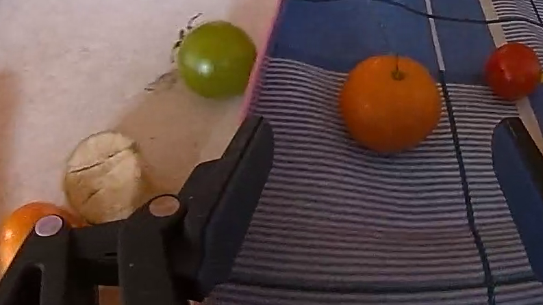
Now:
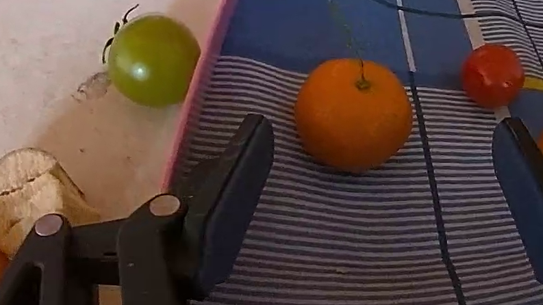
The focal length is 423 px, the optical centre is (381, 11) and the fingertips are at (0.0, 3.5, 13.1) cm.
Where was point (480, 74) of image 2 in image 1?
[501, 70]
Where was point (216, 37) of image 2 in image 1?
[267, 42]
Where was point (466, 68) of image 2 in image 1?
[489, 64]
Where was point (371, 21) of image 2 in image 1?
[404, 27]
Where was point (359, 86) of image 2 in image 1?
[394, 77]
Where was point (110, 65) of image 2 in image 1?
[179, 64]
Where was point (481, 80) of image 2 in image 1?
[502, 75]
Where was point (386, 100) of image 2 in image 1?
[419, 90]
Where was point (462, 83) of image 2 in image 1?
[486, 79]
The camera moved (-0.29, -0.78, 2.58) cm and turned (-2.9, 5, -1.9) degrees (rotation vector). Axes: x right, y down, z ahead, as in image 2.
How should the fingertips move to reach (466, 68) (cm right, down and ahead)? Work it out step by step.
In image 1: (489, 64)
Lens distortion: small
Without the rotation = (489, 64) rotated by (2.9, -5, 1.9) degrees = (449, 44)
Shift in y = 44 - 68 = -24 px
Pixels from centre = 44 - 11 = 33 px
Depth = (focal length * move down - pixels from centre * move ahead) / shift = (423 * (-0.78) - 33 * 2.58) / (-24) = (-329.94 - 85.14) / (-24) = -415.08 / (-24) = 17.3 cm
Right of the camera = (x - centre x) * depth / focal length = (466 - 381) * 17.3 / 423 = 3.5 cm
Down from the camera = (y - centre y) * depth / focal length = (68 - 11) * 17.3 / 423 = 2.3 cm
From the fingertips = (right, down, depth) - fingertips = (3.5, 2.3, 17.3) - (0.0, 3.5, 13.1) = (3.5, -1.2, 4.2) cm
Would the fingertips close on that exact spot? no
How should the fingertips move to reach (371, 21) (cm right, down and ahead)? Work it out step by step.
In image 1: (404, 27)
Lens distortion: small
Without the rotation = (404, 27) rotated by (2.9, -5, 1.9) degrees = (367, 6)
Shift in y = 6 - 21 = -15 px
Pixels from centre = 6 - 11 = -5 px
Depth = (focal length * move down - pixels from centre * move ahead) / shift = (423 * (-0.78) - (-5) * 2.58) / (-15) = (-329.94 - (-12.9)) / (-15) = -317.04 / (-15) = 21.1 cm
Right of the camera = (x - centre x) * depth / focal length = (371 - 381) * 21.1 / 423 = -0.5 cm
Down from the camera = (y - centre y) * depth / focal length = (21 - 11) * 21.1 / 423 = 0.5 cm
From the fingertips = (right, down, depth) - fingertips = (-0.5, 0.5, 21.1) - (0.0, 3.5, 13.1) = (-0.5, -3.0, 8.0) cm
Would the fingertips close on that exact spot? no
